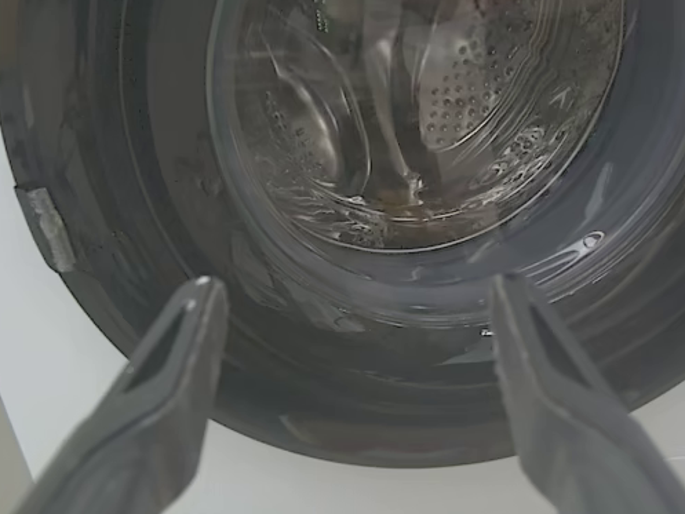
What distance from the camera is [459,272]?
498mm

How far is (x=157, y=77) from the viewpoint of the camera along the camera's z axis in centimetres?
36.3

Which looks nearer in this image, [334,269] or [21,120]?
[21,120]

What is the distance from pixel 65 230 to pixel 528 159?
313 millimetres

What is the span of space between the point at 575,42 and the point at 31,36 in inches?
12.87

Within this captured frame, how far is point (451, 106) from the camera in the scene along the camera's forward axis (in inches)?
18.37

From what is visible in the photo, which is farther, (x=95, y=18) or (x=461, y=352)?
(x=461, y=352)

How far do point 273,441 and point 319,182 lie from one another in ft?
0.60

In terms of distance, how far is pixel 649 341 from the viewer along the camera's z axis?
1.545 ft

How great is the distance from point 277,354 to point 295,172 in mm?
124

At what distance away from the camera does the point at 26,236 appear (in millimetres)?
401

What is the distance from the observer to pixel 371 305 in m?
0.47

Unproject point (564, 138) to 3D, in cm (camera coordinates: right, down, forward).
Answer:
(15.9, -8.5, 48.0)

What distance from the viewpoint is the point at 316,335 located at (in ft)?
1.50

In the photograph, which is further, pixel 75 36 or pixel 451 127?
pixel 451 127

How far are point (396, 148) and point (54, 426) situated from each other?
0.994ft

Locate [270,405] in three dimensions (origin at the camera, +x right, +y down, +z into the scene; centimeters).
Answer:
(-4.8, 10.0, 45.9)

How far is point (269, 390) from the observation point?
17.93 inches

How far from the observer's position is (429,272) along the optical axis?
0.50 m

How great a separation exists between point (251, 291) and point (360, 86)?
0.15 metres

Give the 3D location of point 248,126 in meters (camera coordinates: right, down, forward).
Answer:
(-0.058, -0.082, 0.425)
